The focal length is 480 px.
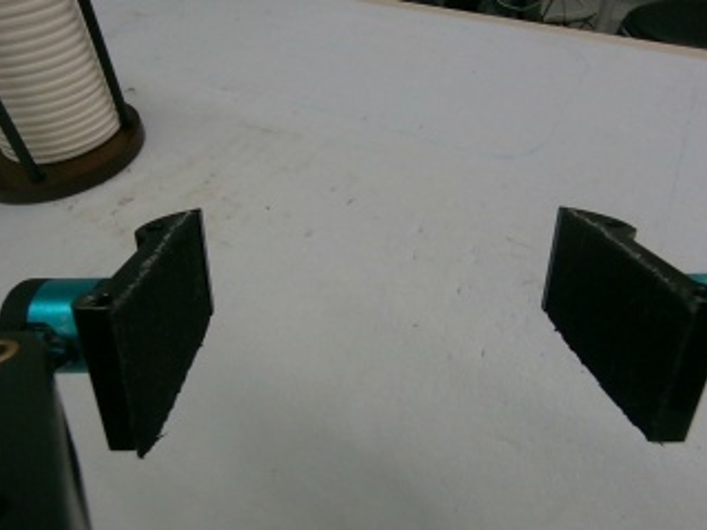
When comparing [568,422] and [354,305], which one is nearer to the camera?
[568,422]

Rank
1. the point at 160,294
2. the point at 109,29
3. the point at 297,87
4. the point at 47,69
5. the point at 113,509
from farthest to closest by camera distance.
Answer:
the point at 109,29, the point at 297,87, the point at 47,69, the point at 113,509, the point at 160,294

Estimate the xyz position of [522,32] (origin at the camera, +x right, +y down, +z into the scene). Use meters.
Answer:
(0.146, -0.202, 0.417)

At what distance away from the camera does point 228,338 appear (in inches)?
7.92

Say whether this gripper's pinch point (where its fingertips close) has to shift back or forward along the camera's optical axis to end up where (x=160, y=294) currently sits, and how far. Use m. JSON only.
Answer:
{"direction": "back", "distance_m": 0.028}

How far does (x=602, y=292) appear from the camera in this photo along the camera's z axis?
0.093m

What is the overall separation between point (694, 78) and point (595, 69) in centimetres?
6.6

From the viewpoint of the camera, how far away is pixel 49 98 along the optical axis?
25.7 centimetres

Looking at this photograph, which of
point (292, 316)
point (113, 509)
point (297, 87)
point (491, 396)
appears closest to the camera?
point (113, 509)

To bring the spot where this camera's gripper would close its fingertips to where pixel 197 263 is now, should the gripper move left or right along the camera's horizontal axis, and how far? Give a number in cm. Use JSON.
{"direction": "left", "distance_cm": 4.0}

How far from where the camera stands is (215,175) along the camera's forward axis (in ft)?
0.927

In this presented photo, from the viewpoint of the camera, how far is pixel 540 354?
192 millimetres

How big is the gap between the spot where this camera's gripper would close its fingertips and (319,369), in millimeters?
87

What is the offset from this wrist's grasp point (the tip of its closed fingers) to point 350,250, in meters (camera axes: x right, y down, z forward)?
(-0.007, -0.013, 0.124)

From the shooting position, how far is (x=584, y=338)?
99 millimetres

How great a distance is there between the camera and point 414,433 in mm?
171

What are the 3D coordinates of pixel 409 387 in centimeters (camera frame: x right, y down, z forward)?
(2.1, 4.7, 18.3)

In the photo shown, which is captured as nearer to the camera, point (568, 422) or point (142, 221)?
point (568, 422)

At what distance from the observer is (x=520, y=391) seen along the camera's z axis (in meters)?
0.181

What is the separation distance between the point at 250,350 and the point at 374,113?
198 mm

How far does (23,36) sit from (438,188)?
0.748 feet

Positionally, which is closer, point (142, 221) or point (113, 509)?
point (113, 509)

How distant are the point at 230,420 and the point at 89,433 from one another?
52mm

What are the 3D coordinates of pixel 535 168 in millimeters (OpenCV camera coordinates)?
(104, -55, 277)

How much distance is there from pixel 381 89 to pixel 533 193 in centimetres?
14.8

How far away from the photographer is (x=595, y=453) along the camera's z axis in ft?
0.540

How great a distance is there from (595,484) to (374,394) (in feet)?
0.257
